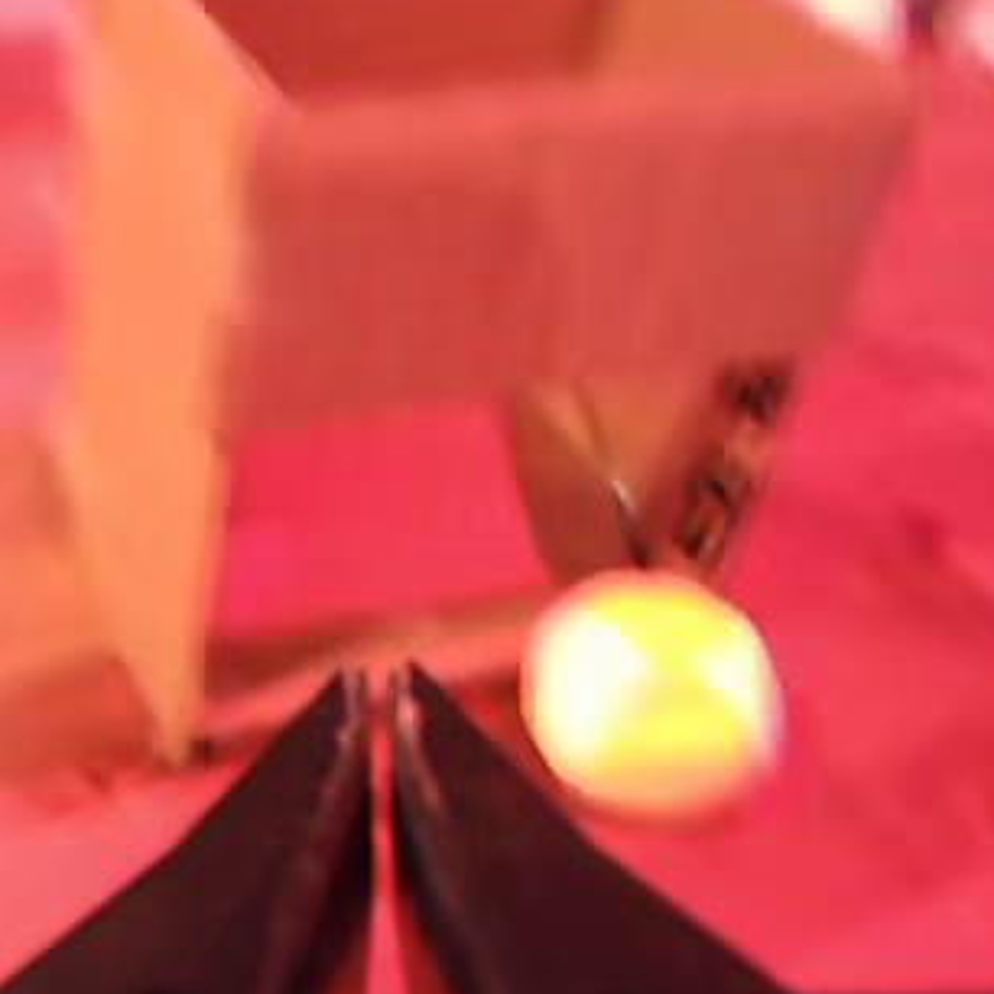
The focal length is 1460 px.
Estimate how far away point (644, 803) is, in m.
0.358
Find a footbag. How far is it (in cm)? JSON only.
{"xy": [657, 700], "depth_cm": 34.0}
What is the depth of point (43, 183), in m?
0.568
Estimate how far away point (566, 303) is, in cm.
30.0
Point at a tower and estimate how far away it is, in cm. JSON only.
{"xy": [472, 248], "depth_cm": 28.1}
